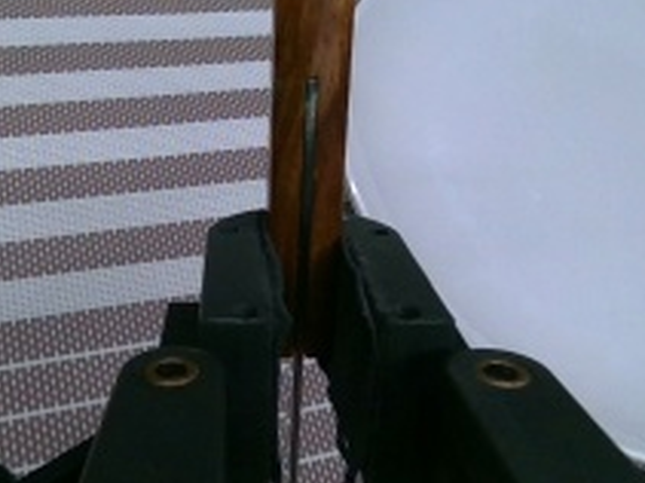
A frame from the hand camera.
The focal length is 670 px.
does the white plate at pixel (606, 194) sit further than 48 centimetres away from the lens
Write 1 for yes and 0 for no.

0

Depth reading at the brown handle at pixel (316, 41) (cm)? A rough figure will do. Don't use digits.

Nine centimetres.

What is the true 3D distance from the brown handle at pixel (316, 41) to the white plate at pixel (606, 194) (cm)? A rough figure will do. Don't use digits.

Eighteen centimetres.

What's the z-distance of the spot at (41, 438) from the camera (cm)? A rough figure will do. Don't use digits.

Fifteen centimetres.

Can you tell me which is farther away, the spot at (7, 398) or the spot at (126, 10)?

The spot at (126, 10).

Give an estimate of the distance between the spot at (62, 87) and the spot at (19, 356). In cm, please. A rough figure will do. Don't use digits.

Nine centimetres.

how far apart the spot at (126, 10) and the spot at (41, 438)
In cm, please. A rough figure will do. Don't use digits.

Fourteen centimetres.

